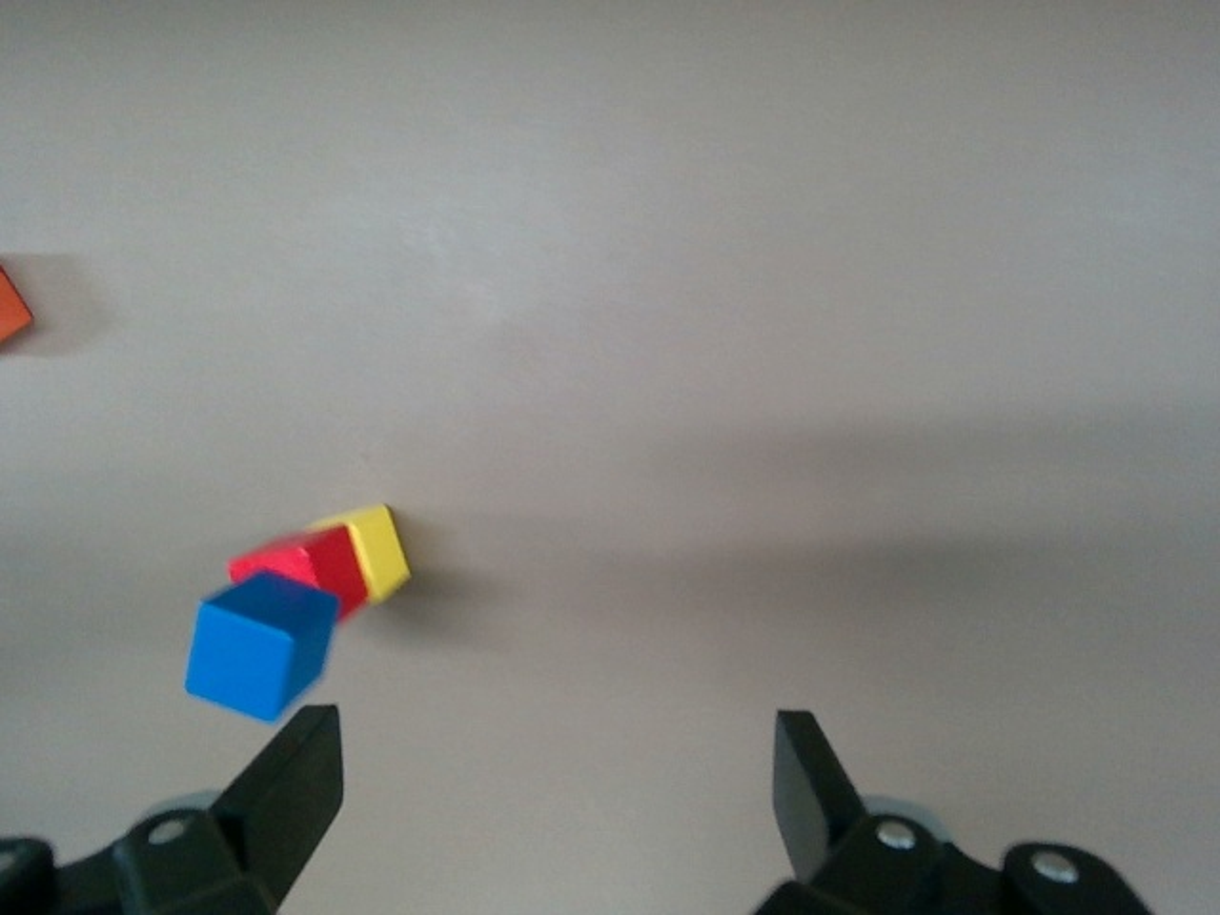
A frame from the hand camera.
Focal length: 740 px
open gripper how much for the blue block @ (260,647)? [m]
0.063 meters.

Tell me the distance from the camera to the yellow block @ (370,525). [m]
0.452 meters.

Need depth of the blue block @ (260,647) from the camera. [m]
0.344 meters.

